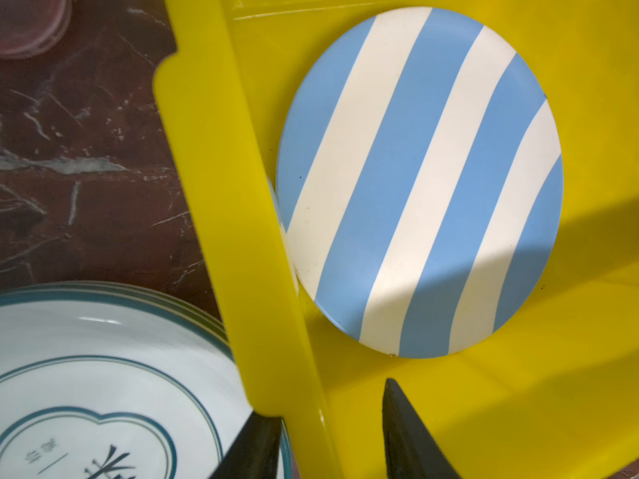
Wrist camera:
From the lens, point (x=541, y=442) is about 11 cm away.
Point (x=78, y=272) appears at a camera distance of 15 cm.
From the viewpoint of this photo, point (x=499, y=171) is 18 cm away.
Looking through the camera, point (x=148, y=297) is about 13 cm away.
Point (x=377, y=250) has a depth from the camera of 17 cm.
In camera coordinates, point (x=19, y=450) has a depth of 13 cm.
